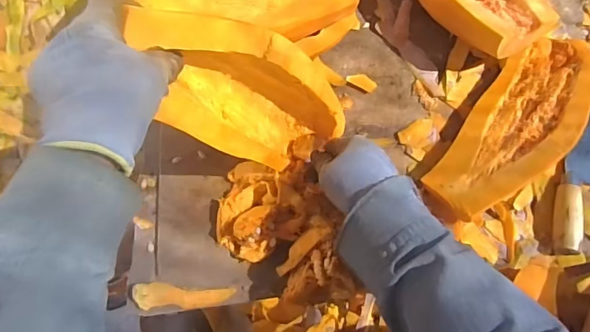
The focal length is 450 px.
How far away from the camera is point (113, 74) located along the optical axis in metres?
0.30

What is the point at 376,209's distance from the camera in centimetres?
39.7

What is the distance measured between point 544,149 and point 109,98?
0.44 metres

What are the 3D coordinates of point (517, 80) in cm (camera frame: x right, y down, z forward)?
(28.0, -10.7, 56.0)

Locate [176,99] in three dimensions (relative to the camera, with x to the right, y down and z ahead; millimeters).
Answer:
(-100, -56, 380)

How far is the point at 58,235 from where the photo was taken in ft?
0.89

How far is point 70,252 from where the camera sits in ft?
0.89

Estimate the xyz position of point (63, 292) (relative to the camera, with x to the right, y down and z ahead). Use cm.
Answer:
(-13.2, 7.2, 26.4)

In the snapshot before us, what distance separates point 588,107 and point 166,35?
18.29 inches

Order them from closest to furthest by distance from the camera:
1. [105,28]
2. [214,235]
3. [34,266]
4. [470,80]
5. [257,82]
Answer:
[34,266] < [105,28] < [257,82] < [214,235] < [470,80]

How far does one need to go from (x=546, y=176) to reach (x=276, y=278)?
356 millimetres

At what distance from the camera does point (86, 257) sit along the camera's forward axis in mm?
279

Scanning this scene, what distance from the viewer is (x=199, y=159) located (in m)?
0.54

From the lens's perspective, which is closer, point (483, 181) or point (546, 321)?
point (546, 321)

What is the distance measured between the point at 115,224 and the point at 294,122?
0.916ft

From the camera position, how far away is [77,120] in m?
0.29

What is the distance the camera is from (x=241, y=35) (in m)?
0.39

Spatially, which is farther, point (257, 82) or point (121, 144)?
point (257, 82)

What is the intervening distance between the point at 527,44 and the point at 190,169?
44.6 cm

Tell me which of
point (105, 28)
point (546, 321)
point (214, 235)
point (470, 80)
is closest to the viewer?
point (105, 28)

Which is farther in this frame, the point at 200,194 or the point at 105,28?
the point at 200,194

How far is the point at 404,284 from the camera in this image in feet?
1.25

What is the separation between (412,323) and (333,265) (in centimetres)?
11.2
